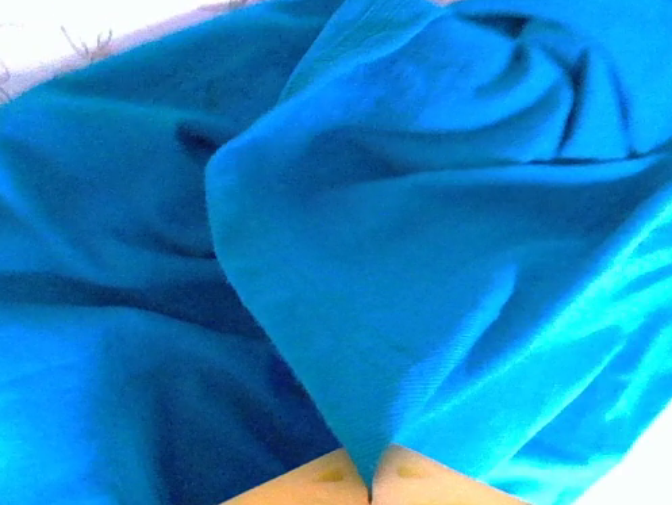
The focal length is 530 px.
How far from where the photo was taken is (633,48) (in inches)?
9.75

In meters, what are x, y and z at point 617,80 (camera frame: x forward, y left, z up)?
(0.243, -0.132, 0.080)

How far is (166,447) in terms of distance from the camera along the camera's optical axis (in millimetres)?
172

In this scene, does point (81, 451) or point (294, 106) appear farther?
point (294, 106)

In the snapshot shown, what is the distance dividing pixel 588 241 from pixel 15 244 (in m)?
0.223

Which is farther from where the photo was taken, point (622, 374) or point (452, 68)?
point (622, 374)

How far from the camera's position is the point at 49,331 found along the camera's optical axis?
156 millimetres

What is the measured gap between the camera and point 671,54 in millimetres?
265

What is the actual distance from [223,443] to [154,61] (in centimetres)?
13.1

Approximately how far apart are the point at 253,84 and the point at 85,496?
5.88 inches

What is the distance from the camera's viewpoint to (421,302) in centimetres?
18.7

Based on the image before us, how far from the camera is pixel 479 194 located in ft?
0.716

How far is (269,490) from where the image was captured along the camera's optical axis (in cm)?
7.3

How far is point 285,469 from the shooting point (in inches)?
7.28

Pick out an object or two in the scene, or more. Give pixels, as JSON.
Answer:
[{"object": "fabric", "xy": [330, 348]}]

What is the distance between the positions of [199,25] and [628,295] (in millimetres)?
243

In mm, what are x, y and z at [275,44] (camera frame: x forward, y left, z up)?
(202, 23, 78)

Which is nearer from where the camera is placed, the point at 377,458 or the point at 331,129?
the point at 377,458
